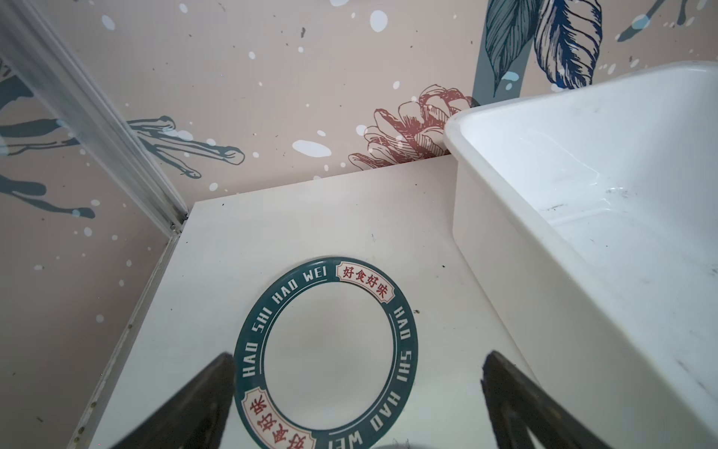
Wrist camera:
(1) which one is more distant the surface at (461, 410) or the green-rimmed lettered plate @ (326, 350)
Solution: The green-rimmed lettered plate @ (326, 350) lies farther out.
(2) How much larger is the depth of the surface at (103, 17) than that of the surface at (273, 413)? In m, please.
Solution: Just about 0.066 m.
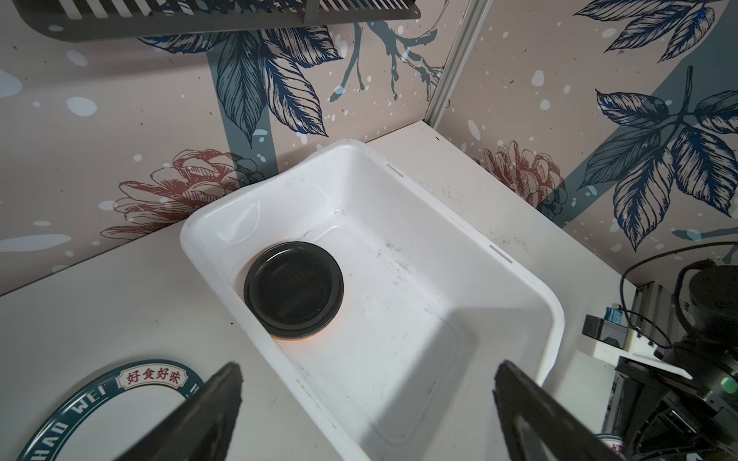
(3) which one is more distant the surface at (478, 28) or the black plate @ (293, 283)
Solution: The surface at (478, 28) lies farther out.
